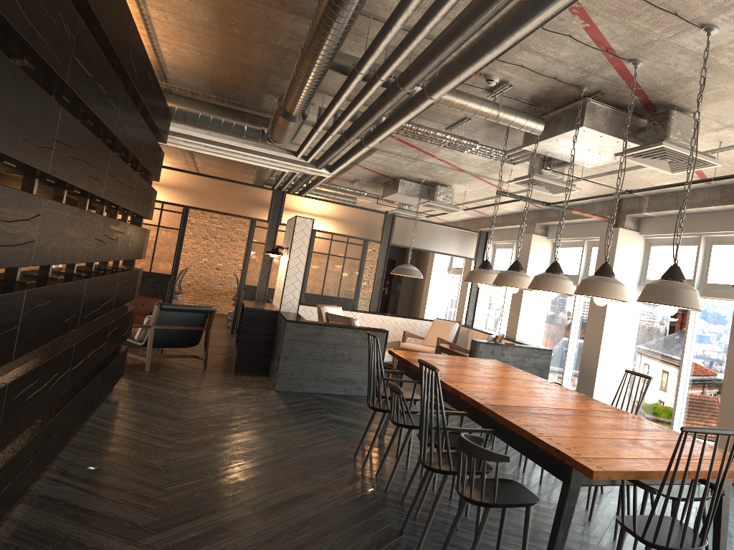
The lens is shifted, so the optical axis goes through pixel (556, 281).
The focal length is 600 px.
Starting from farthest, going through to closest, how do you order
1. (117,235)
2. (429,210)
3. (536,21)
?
(429,210), (117,235), (536,21)

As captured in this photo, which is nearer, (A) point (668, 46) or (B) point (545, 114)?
(A) point (668, 46)

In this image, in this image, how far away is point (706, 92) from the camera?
4177mm

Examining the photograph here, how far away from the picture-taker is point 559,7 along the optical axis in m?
2.49

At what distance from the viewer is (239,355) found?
7687 millimetres

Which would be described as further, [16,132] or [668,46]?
[668,46]

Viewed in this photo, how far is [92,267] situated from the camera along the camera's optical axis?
4.25 m

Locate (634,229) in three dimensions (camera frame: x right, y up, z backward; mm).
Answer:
(1117, 734, -8489)

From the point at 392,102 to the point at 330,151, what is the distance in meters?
2.56

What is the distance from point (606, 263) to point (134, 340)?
6.27 meters

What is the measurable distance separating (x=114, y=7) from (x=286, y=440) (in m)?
3.37

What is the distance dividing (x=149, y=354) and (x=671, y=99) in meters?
6.41

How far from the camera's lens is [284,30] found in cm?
423

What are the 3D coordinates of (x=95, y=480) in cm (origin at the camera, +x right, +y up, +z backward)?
(-276, -120, -358)

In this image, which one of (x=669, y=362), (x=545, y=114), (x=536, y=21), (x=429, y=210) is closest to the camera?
(x=536, y=21)

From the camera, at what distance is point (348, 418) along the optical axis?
6.07m

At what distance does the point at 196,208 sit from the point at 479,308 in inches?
227

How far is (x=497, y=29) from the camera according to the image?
9.53ft

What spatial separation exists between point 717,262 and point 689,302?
4.50m

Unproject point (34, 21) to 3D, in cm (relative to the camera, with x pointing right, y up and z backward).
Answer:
(-177, 88, -202)

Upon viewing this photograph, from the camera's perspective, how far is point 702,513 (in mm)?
2721

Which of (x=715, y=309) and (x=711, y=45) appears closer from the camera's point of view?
(x=711, y=45)

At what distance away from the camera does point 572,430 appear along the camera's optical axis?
335 centimetres
